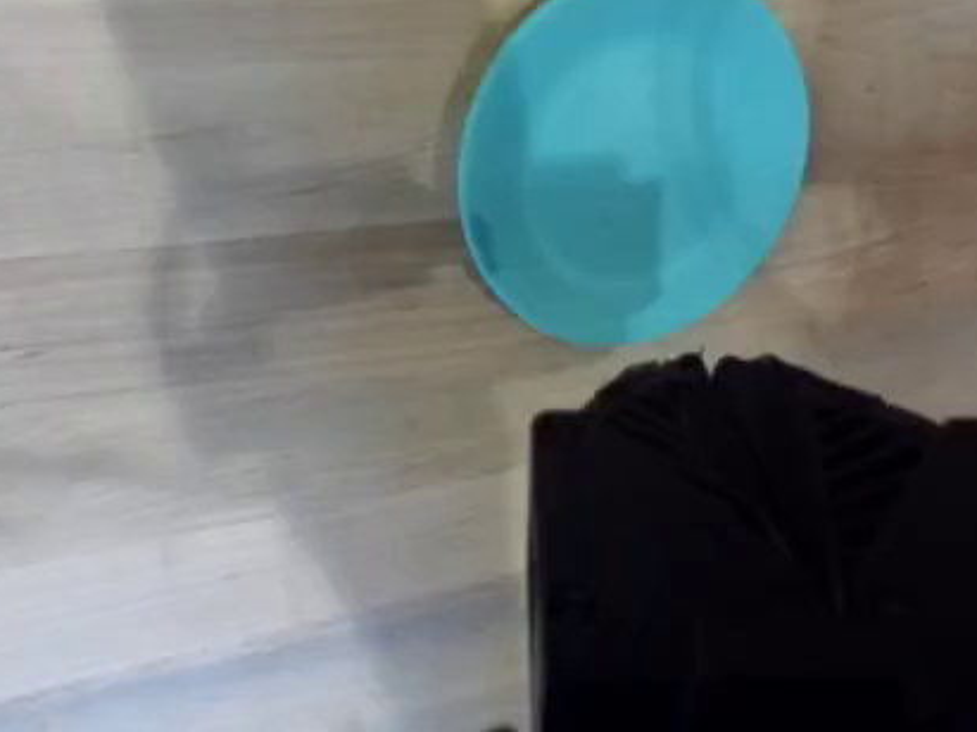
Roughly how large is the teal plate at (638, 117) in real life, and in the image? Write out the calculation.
Physical span ~ 11.4 cm
Edge pixels: (493, 291), (768, 15)
Apparent span = sqrt((768 - 493)**2 + (291 - 15)**2) = 390 px
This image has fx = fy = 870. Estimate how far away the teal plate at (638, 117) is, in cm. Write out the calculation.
Depth = focal length * physical span / apparent span = 870 * 11.4 / 390 = 25.4 cm
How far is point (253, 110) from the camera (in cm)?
22.1
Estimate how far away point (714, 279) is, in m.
0.28
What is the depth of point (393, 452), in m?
0.28
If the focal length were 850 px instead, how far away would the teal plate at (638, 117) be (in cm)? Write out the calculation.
Depth = focal length * physical span / apparent span = 850 * 11.4 / 390 = 24.8 cm
